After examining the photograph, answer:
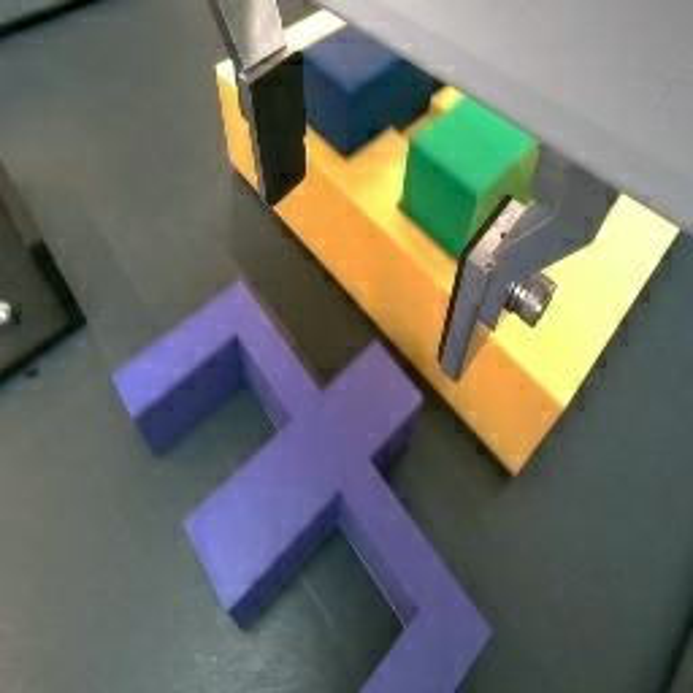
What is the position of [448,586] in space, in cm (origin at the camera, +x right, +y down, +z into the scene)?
(3.9, 6.4, 15.0)

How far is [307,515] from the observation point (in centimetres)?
16.0

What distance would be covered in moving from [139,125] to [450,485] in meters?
0.29

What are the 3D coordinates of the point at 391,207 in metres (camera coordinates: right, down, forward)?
(0.025, -0.049, 0.200)

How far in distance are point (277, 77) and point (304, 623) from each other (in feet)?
0.52

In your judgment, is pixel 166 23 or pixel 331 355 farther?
pixel 166 23

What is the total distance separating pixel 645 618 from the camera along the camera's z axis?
0.18 metres

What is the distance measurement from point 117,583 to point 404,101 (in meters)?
0.22

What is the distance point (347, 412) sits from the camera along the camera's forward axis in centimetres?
17.9

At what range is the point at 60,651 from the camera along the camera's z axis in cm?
16.4

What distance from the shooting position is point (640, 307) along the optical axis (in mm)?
251

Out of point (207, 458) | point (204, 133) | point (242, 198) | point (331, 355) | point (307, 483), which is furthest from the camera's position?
point (204, 133)

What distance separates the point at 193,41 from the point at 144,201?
15.6cm

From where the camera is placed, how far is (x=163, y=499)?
0.626 feet

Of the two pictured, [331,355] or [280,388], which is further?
[331,355]

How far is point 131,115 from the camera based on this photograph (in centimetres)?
31.6

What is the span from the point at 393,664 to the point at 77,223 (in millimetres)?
262

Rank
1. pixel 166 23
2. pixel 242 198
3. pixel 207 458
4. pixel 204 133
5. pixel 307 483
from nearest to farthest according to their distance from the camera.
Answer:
pixel 307 483, pixel 207 458, pixel 242 198, pixel 204 133, pixel 166 23

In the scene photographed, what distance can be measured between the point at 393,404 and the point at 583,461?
0.336 ft

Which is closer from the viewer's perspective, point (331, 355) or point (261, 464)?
point (261, 464)

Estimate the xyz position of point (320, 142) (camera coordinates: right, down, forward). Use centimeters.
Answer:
(-1.0, -8.0, 22.2)

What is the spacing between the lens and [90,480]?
7.61 inches

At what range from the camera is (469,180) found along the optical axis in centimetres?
16.8
